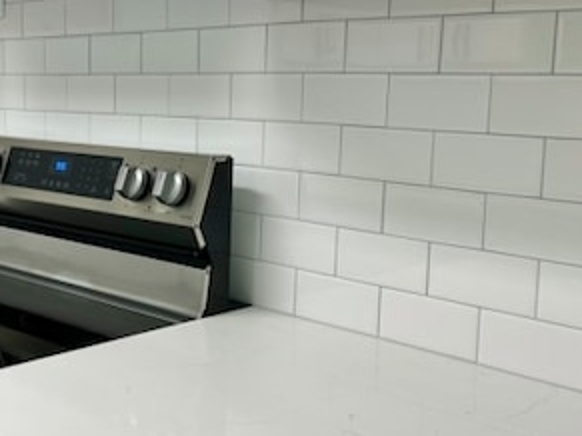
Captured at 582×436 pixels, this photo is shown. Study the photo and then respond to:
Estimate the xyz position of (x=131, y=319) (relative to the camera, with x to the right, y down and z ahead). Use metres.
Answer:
(-0.26, 0.16, 1.33)

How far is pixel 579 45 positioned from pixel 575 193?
0.18 m

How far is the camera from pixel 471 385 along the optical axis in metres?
1.09

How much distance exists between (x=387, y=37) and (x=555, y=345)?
47cm

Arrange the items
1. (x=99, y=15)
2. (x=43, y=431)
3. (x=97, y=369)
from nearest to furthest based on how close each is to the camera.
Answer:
(x=43, y=431) < (x=97, y=369) < (x=99, y=15)

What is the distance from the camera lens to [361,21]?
1.24 meters

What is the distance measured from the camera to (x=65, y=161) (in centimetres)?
149

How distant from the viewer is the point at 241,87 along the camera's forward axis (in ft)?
4.60

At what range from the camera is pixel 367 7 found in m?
1.23

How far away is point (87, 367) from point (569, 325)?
0.61 meters

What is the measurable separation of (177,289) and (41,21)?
0.77 m

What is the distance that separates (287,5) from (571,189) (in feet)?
1.72

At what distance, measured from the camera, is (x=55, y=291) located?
1490 millimetres

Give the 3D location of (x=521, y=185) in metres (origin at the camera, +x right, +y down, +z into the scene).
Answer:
(0.29, -0.04, 1.11)

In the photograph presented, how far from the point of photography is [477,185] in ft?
3.77

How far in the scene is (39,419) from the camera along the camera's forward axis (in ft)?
2.92

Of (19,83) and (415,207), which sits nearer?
(415,207)

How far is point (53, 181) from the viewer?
1.50 meters

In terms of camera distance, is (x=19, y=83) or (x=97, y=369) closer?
(x=97, y=369)

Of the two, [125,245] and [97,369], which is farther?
[125,245]

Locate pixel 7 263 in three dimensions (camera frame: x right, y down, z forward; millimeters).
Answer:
(-568, 91, 1630)

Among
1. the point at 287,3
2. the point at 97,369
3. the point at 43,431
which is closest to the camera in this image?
the point at 43,431

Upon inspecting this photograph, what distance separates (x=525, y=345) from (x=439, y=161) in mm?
265
